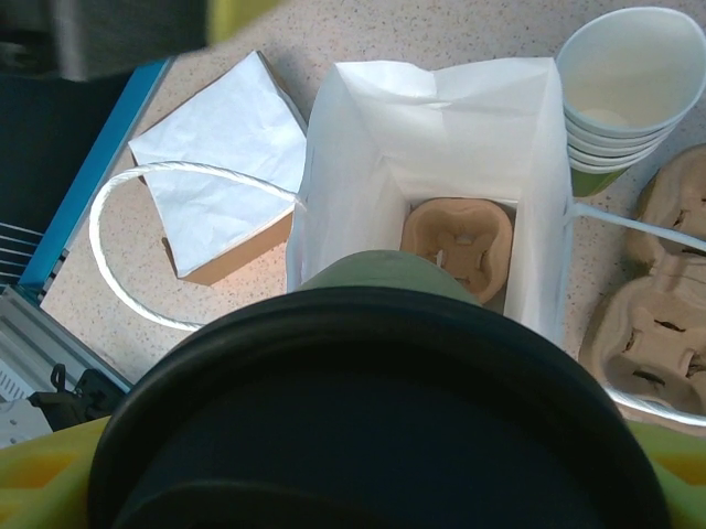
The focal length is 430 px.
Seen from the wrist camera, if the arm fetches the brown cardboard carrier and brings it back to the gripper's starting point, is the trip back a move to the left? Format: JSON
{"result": "yes"}
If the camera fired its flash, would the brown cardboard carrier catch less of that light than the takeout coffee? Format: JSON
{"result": "yes"}
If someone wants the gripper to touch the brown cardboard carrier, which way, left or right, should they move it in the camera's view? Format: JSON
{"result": "right"}
